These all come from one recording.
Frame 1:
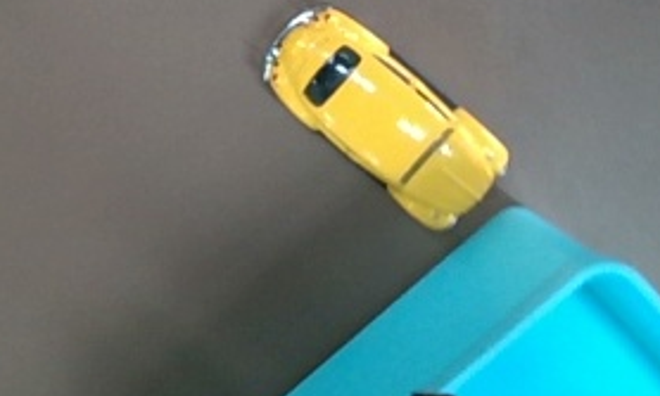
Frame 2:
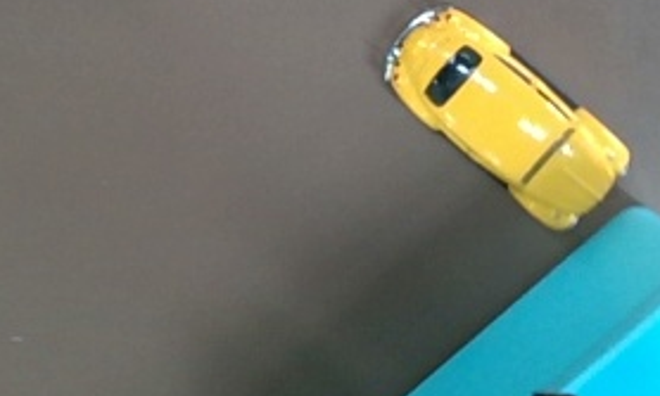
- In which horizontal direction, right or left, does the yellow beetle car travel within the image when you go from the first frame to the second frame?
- right
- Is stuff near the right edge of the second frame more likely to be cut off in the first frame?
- no
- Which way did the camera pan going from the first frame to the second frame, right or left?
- left
